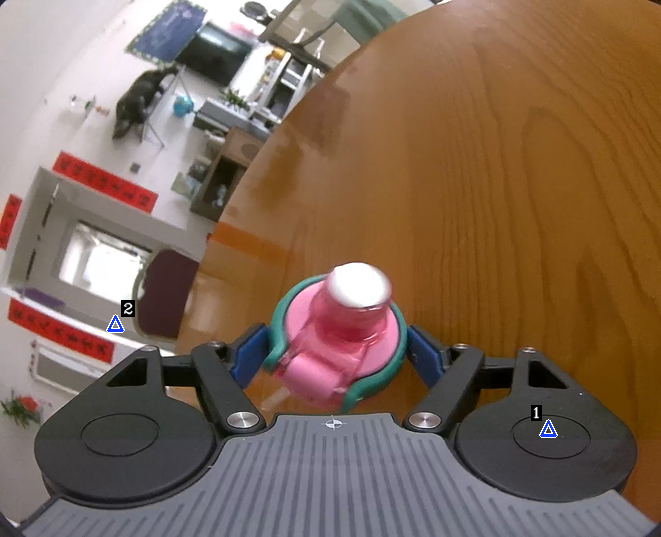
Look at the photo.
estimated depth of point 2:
2.34 m
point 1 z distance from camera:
0.05 m
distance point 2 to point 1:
3.16 m
